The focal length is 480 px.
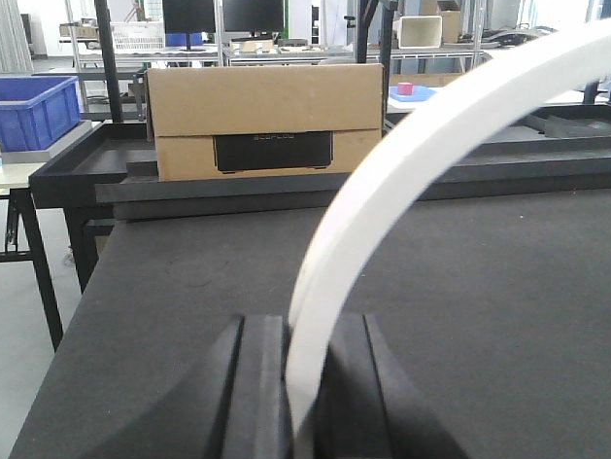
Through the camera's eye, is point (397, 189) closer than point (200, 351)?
Yes

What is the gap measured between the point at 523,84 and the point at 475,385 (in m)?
0.542

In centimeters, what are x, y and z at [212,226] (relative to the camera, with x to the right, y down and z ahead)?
(-18.2, -0.7, 92.9)

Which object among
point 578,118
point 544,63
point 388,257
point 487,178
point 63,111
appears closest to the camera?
point 544,63

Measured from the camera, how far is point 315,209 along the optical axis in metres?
0.996

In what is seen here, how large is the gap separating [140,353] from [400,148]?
0.590 m

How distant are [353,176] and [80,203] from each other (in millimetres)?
1343

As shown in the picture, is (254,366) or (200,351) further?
(200,351)

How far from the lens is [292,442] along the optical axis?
0.263ft

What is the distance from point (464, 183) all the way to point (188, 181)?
22.79 inches

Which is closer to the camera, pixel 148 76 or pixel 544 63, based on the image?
pixel 544 63

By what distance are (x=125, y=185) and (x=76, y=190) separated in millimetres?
448

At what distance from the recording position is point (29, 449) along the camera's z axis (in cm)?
47.9

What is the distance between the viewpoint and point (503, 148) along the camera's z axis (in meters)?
1.213

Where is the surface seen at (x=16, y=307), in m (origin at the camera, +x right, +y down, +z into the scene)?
(-1.146, 0.310, 1.904)

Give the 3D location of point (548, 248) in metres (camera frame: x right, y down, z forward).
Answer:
(0.421, 0.032, 0.850)

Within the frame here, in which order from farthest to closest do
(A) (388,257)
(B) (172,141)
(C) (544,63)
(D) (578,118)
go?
(D) (578,118)
(B) (172,141)
(A) (388,257)
(C) (544,63)

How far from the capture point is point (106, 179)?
1.257m

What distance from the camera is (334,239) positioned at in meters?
0.086

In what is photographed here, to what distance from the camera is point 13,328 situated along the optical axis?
178.9cm

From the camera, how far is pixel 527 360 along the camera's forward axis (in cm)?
59.6

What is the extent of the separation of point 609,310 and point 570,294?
5.3 centimetres

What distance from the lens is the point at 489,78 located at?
0.080 m
